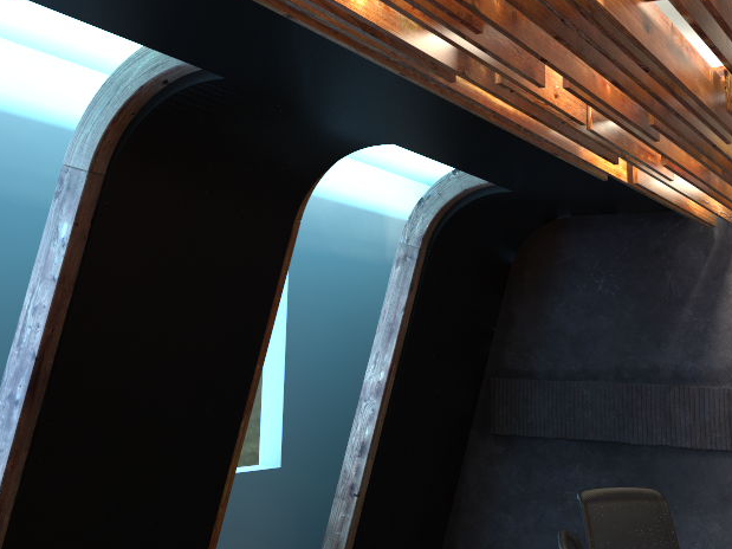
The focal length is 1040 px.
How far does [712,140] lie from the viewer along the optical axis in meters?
5.00

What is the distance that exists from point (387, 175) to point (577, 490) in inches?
123

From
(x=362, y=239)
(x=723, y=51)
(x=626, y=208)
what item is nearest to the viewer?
(x=723, y=51)

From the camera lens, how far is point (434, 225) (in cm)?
753

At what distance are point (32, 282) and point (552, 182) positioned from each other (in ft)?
11.7

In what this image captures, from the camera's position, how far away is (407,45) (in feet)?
11.5

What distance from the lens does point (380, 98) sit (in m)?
4.74

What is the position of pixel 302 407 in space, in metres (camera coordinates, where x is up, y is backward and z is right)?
(-1.02, -8.29, -0.50)

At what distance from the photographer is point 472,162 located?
20.5 ft

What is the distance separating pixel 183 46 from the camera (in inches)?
156

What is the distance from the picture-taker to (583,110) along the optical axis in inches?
182

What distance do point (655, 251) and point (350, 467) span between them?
9.60 ft

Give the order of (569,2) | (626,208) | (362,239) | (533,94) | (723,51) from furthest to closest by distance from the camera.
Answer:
1. (362,239)
2. (626,208)
3. (533,94)
4. (723,51)
5. (569,2)

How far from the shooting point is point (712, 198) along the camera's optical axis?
6.64m

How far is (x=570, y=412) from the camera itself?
855 centimetres

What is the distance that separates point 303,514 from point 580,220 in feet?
10.5

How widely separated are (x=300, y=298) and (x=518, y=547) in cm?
263

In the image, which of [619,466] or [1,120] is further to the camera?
[619,466]

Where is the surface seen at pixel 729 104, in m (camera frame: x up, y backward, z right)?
(0.71, -4.32, 1.51)

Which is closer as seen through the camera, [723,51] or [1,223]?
[723,51]

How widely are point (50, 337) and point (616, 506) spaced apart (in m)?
3.08

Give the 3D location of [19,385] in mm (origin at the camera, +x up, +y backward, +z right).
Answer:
(-489, -4715, -1553)
